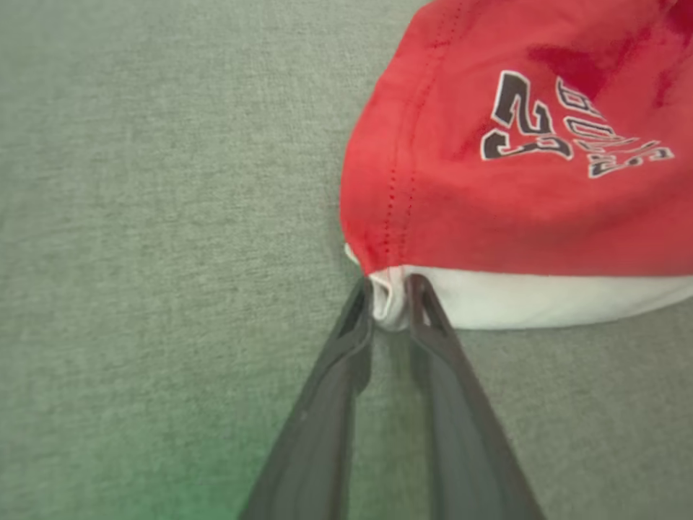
In this photo, of the bunched white hem at pixel x=388, y=307 and point x=388, y=31, the more distant one is point x=388, y=31.
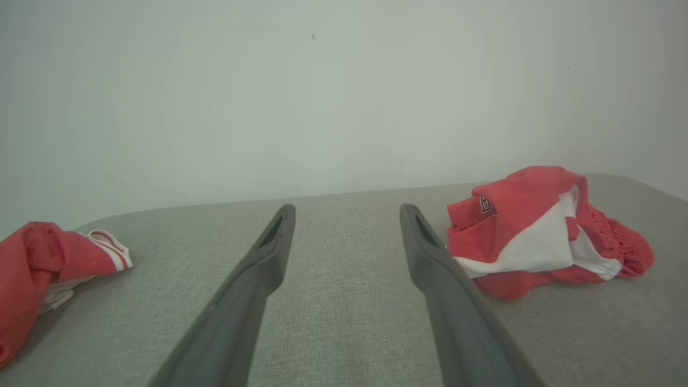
In this photo, of the white wall at pixel x=322, y=81 and point x=558, y=170, the more distant one is the white wall at pixel x=322, y=81.
